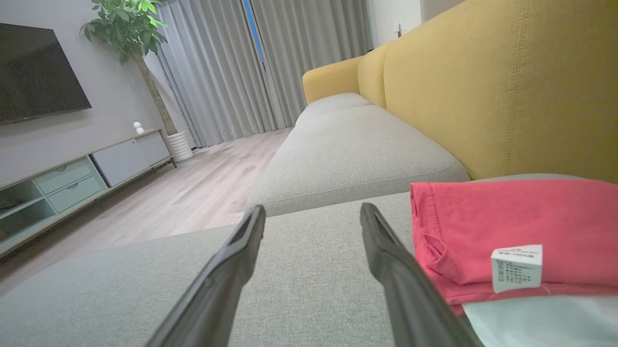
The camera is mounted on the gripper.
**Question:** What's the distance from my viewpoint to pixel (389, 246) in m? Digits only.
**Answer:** 0.08

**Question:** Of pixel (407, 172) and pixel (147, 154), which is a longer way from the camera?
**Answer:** pixel (147, 154)

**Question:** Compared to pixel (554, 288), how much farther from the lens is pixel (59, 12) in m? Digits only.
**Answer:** 1.92

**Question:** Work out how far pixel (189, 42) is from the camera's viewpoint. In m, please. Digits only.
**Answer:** 3.23

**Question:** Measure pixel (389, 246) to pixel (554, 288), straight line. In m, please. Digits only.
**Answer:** 0.15

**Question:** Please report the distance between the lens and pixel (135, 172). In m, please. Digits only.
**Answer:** 2.30

